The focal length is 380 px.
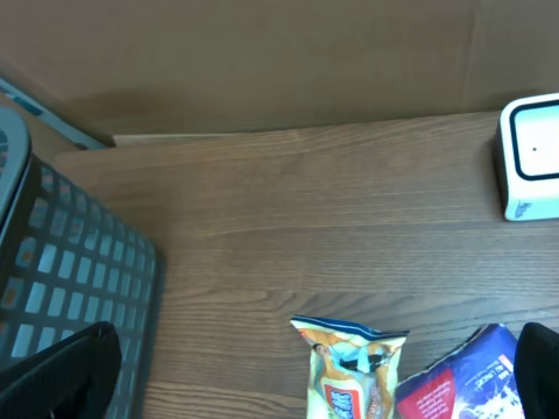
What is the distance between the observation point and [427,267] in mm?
446

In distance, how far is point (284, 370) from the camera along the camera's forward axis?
1.503 ft

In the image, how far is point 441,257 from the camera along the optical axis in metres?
0.445

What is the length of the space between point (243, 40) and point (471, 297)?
414 mm

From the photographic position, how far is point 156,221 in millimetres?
618

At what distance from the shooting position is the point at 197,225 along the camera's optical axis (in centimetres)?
58.8

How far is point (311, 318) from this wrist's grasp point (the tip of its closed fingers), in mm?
343

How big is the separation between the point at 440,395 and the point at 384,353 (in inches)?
2.44

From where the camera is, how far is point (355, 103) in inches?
21.42

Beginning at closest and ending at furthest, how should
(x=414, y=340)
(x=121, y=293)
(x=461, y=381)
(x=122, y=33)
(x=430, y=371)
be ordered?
(x=461, y=381)
(x=430, y=371)
(x=414, y=340)
(x=121, y=293)
(x=122, y=33)

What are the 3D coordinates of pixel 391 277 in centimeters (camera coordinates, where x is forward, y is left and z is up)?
(45.7, -13.9, -8.4)

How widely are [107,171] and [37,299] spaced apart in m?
0.392

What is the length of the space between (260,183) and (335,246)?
0.519 ft

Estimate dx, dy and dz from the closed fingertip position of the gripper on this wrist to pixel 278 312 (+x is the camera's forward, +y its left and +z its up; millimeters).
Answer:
(395, 7, -99)

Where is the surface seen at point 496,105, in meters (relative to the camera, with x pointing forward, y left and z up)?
(0.491, -0.297, 0.143)

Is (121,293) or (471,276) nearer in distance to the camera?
(471,276)

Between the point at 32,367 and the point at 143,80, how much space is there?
0.591m

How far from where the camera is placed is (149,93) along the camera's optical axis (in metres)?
0.626

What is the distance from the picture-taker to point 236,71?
53.5 centimetres

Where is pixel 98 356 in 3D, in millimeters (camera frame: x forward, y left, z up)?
(91, 42, -34)

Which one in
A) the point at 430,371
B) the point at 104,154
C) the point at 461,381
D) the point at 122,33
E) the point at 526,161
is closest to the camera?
the point at 461,381

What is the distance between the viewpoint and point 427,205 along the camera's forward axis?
0.476m

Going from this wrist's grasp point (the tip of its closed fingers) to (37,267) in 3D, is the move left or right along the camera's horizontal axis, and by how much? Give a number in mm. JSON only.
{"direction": "left", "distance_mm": 221}

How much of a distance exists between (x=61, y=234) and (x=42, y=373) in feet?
1.145

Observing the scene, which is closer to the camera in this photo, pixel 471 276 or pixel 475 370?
pixel 475 370

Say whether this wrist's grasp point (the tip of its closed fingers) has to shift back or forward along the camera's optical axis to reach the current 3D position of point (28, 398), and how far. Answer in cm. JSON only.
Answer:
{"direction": "back", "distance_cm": 2.4}

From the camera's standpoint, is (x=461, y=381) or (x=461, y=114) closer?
(x=461, y=381)
